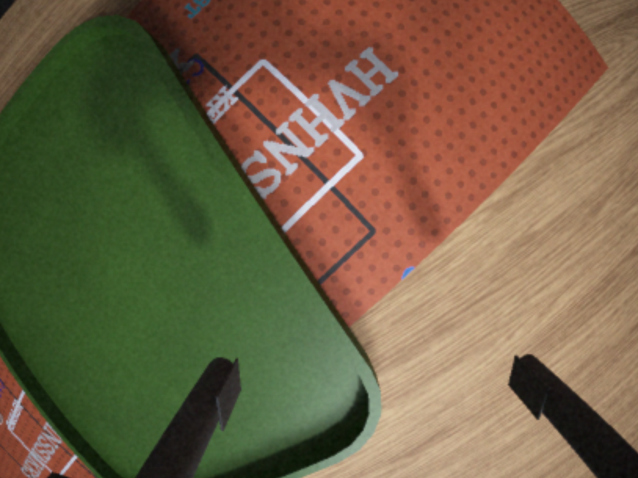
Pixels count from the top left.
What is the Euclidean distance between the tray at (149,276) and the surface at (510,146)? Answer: 19.9 centimeters.
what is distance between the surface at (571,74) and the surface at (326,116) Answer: 14.6 centimeters.
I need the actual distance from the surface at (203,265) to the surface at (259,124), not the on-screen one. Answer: 7.4 centimeters.
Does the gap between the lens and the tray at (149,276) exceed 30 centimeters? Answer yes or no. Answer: No.
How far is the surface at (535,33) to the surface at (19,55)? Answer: 32.0 centimeters.
